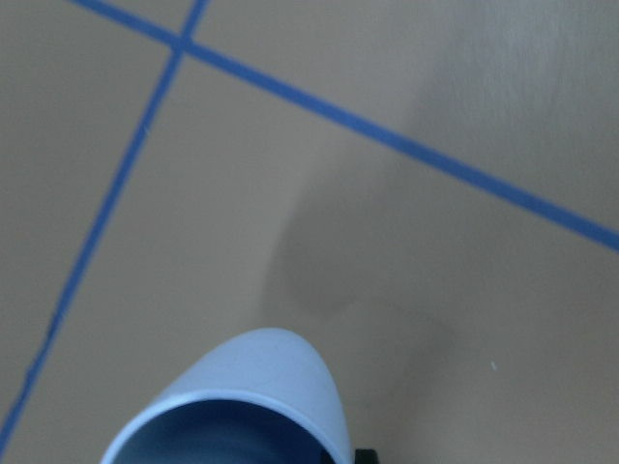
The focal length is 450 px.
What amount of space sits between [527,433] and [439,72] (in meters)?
0.230

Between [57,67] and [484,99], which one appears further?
[57,67]

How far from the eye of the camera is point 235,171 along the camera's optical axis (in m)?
0.301

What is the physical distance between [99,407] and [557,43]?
0.388 meters

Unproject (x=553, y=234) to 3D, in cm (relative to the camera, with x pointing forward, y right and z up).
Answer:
(27.2, 14.9, -0.2)

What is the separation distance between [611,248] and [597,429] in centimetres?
10.9

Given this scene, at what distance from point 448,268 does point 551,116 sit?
0.112 meters

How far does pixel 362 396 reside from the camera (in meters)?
0.284

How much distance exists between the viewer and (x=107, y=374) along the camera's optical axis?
31.3 centimetres

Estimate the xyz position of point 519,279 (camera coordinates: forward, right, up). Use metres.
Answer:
(0.273, 0.129, -0.030)

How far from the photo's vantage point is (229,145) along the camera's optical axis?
0.302 metres

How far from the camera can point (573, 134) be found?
271 millimetres

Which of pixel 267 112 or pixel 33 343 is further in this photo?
pixel 33 343

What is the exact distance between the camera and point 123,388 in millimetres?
311

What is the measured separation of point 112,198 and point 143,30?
121 mm

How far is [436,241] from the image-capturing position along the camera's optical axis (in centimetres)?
28.1

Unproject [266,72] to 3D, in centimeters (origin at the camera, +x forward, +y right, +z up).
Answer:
(30.3, -2.9, 10.8)

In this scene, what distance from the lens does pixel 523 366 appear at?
27.1 centimetres

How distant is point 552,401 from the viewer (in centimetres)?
26.9

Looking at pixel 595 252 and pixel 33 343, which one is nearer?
pixel 595 252

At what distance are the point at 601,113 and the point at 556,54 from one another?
0.148 feet
